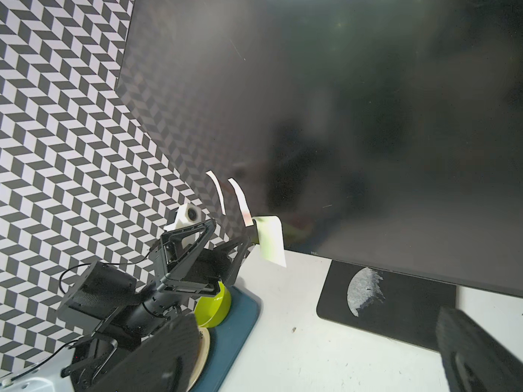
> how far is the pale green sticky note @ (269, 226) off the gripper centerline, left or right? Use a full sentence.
Taken left-right from the claw, the pale green sticky note @ (269, 226) is located 3.6 cm to the left.
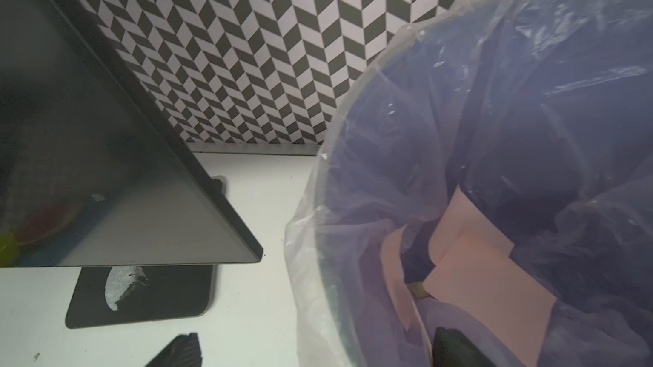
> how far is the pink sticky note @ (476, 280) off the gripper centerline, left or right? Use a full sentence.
Taken left-right from the claw, the pink sticky note @ (476, 280) is located 15.0 cm to the right.
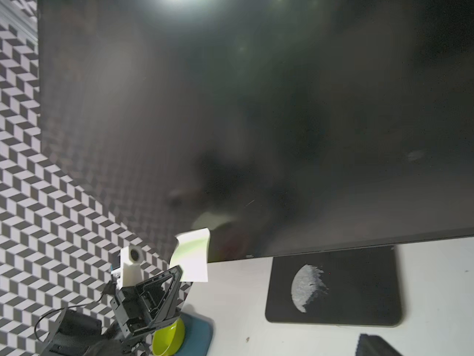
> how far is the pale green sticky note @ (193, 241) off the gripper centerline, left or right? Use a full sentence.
Taken left-right from the claw, the pale green sticky note @ (193, 241) is located 3.5 cm to the left.
